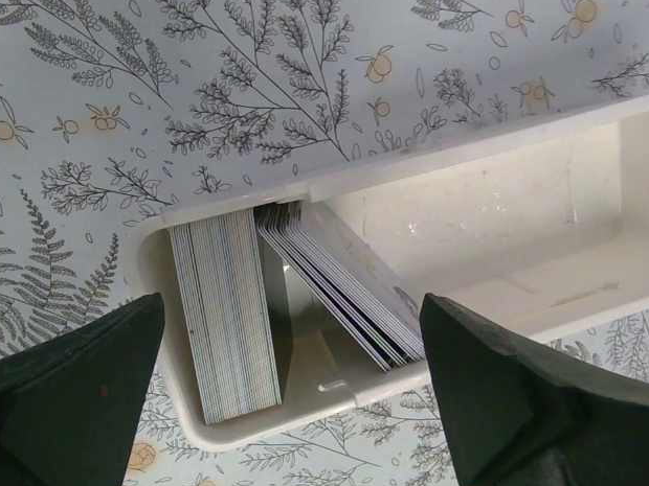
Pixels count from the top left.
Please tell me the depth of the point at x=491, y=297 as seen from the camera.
The camera is 234 millimeters from the point at x=491, y=297.
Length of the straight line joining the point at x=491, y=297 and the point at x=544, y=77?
It's about 120 millimeters.
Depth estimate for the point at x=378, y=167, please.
Estimated at 166 millimeters.
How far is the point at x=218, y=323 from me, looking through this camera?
Depth: 172 millimeters.
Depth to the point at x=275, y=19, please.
Approximately 203 millimeters.
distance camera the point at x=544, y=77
Somewhere near 244 millimeters.
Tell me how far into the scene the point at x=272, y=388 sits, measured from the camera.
The point at x=272, y=388 sits about 183 millimeters away.
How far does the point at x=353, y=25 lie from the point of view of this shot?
I'd say 212 millimeters.
